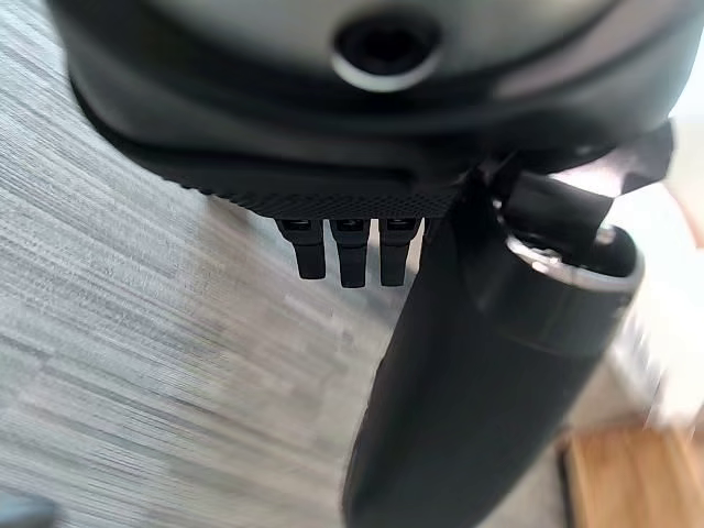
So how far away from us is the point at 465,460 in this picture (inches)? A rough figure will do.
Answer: about 3 in
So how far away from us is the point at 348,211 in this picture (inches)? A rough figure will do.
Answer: about 3 in
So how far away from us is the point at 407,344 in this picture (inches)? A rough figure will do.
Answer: about 3 in
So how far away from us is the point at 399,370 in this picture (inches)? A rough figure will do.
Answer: about 3 in
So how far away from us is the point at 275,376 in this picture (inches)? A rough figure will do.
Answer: about 23 in
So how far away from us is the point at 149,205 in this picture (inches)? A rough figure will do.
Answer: about 22 in
